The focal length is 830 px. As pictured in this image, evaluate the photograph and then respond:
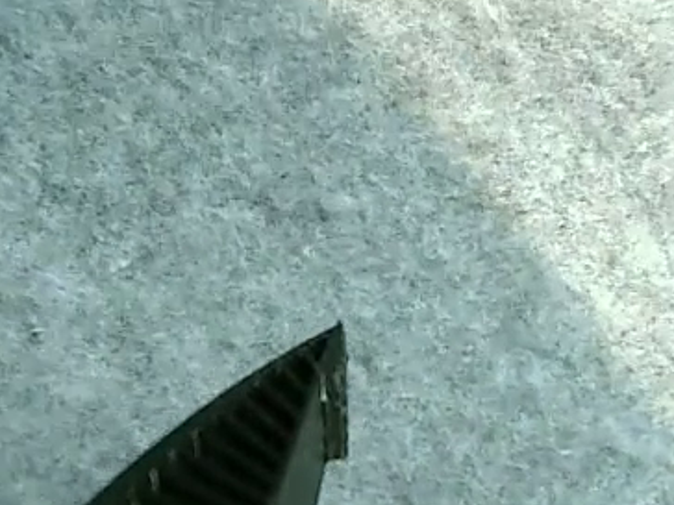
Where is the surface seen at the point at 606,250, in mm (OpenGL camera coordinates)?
(58, 0, -178)

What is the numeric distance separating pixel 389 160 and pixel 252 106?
3.0cm

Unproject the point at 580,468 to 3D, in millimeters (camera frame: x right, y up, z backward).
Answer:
(57, -50, -193)

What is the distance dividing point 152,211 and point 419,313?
0.197 ft

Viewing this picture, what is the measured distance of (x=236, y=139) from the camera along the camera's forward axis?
17.0cm

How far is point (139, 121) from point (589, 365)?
0.110 m

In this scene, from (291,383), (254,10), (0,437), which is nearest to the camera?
(291,383)

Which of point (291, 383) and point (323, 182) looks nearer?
point (291, 383)

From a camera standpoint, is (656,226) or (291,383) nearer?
(291,383)

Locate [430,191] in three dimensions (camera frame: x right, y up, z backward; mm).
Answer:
(20, 13, -174)

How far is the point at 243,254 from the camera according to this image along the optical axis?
0.176 m

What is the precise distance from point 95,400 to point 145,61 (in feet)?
0.238

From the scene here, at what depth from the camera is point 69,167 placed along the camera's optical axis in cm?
17.1

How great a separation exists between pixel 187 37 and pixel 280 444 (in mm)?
90

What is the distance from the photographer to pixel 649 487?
0.195 m

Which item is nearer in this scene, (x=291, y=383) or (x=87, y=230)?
(x=291, y=383)

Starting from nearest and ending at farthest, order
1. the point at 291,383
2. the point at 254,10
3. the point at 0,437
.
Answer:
the point at 291,383
the point at 254,10
the point at 0,437

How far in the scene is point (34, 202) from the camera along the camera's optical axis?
17.2cm

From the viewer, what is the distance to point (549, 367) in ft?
0.606

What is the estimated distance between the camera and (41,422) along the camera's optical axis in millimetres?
184

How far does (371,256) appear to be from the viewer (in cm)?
17.7

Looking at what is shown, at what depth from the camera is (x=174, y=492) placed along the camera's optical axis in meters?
0.096

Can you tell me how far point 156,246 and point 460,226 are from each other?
0.063m
